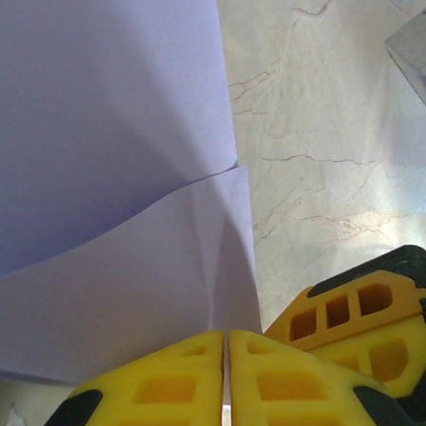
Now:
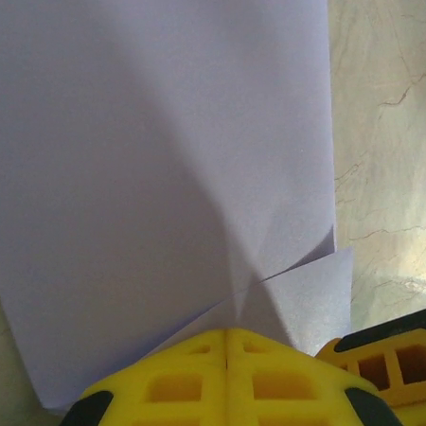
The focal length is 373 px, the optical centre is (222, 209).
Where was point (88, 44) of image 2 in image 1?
out of view
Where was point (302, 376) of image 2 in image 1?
on the gripper
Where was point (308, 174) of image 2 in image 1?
[198, 69]
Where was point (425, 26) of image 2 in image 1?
out of view
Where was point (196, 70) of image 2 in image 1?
out of view
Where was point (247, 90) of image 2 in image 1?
out of view
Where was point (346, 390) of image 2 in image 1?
on the gripper
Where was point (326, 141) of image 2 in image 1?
[221, 34]
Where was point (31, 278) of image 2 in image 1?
out of view
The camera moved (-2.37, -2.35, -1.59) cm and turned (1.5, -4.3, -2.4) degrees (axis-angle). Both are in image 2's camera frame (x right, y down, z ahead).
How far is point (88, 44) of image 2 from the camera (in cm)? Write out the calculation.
Match in image 1: out of view, so can't triangulate
Depth: about 6.5 cm
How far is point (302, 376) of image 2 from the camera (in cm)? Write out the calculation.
Match in image 1: it moves with the camera, so can't triangulate
Depth: about 7.0 cm
